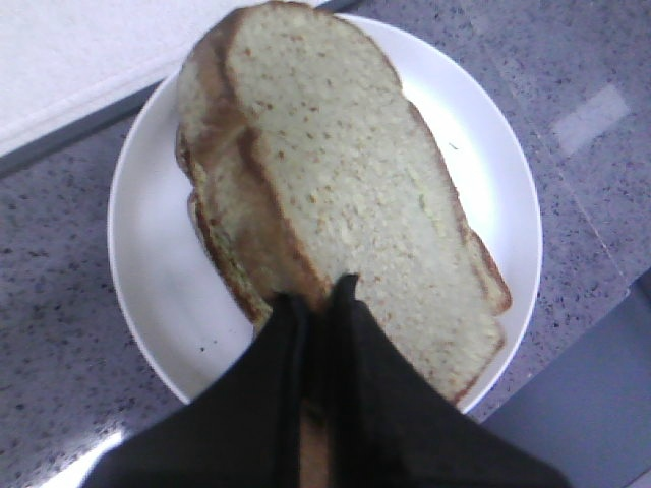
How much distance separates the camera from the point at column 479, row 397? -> 8.3 in from the camera.
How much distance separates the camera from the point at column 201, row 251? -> 8.1 in from the camera.
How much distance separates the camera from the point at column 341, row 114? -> 5.4 in from the camera.
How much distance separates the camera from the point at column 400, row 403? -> 2.9 in from the camera.
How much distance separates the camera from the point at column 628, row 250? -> 10.5 in from the camera.
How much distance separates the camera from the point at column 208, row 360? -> 7.8 in from the camera.
